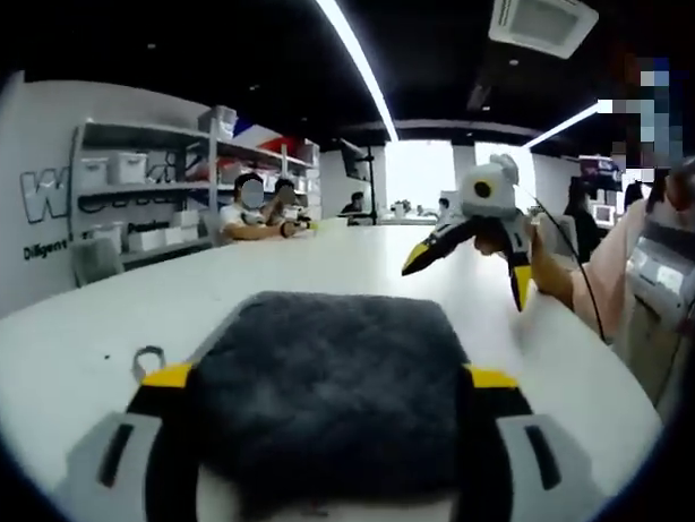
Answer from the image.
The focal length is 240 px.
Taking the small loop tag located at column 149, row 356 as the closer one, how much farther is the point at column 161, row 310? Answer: About 12.0 cm
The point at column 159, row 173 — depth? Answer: About 193.2 cm
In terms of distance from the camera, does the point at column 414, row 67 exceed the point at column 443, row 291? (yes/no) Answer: Yes
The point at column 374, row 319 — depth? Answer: About 16.1 cm
